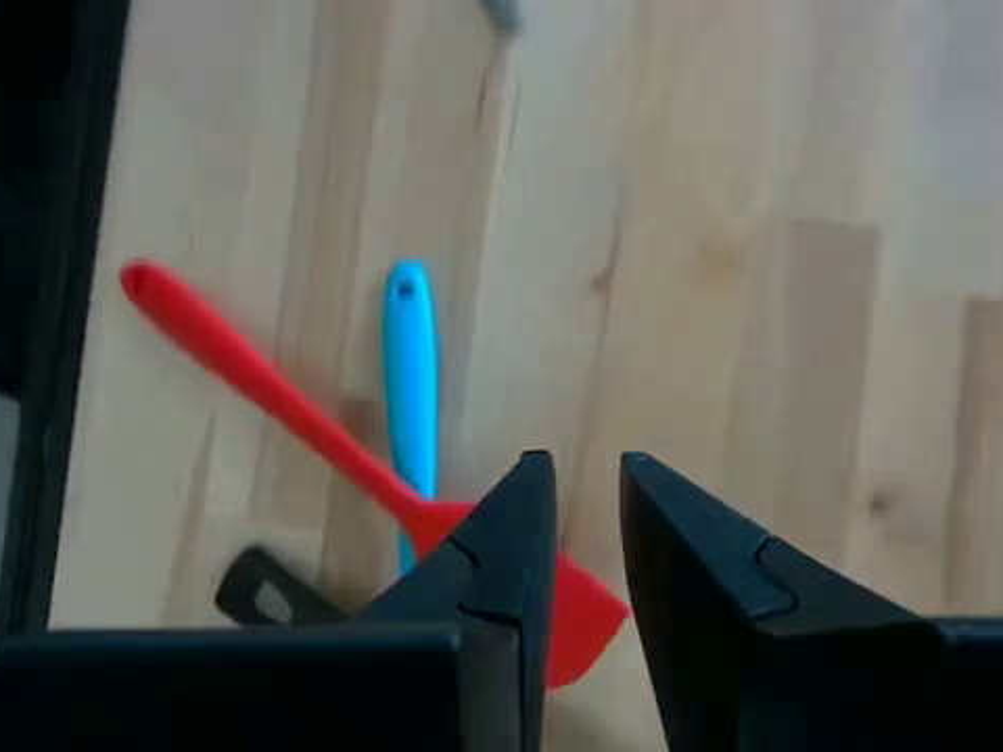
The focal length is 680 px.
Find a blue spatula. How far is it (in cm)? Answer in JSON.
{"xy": [408, 385], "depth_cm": 22.5}
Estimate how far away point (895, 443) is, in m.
0.226
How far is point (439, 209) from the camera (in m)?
0.237
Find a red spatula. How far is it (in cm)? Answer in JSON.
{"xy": [289, 420], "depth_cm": 22.8}
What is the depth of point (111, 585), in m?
0.241
